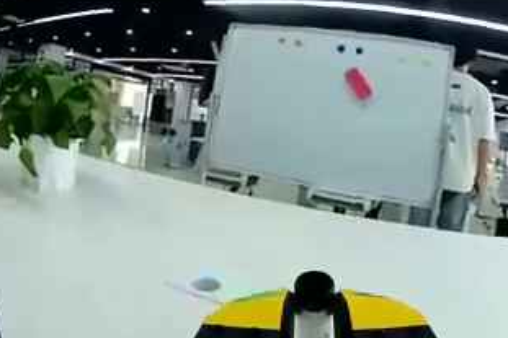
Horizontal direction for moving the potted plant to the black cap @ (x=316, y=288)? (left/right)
right
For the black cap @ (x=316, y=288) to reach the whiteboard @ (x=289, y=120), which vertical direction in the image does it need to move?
up
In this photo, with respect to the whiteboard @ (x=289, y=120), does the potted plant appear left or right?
left
